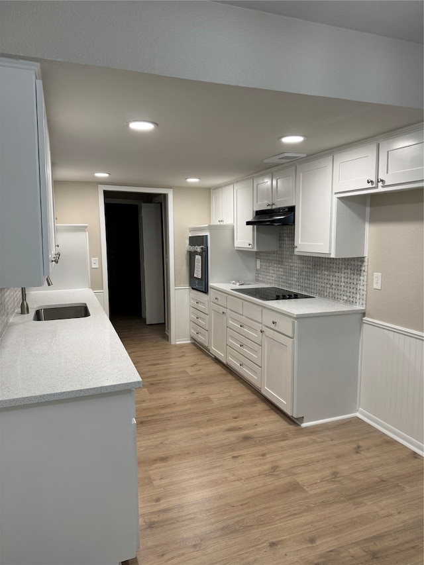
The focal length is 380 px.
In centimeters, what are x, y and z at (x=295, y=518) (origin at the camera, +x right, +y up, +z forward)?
(44, -125, 202)

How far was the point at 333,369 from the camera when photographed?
304 centimetres

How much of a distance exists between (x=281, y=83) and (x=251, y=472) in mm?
2223

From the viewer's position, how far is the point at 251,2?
1.65 m

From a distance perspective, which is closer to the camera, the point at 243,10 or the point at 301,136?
the point at 243,10

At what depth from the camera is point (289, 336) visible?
294cm

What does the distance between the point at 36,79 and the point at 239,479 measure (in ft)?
7.74

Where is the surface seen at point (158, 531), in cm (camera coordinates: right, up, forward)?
(-27, -126, 193)

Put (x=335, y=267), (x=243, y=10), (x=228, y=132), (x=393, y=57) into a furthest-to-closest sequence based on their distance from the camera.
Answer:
(x=335, y=267) > (x=228, y=132) > (x=393, y=57) > (x=243, y=10)

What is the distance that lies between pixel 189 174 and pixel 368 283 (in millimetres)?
2237

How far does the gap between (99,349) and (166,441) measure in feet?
3.78

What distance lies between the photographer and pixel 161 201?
6.07 m

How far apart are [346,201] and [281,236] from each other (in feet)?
4.31

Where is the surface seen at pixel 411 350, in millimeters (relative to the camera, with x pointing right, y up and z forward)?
(1369, -469, 2631)

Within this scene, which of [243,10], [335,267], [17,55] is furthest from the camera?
[335,267]

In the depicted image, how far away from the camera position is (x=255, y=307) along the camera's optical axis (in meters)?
3.49

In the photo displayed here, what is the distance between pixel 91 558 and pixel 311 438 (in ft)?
5.69

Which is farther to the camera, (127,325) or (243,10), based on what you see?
(127,325)

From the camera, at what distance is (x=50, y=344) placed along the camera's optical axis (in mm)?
2146

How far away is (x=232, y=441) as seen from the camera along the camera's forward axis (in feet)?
9.16

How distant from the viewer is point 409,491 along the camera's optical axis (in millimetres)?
2230

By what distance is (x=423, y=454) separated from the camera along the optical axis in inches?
101

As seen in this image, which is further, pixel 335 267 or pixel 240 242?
pixel 240 242
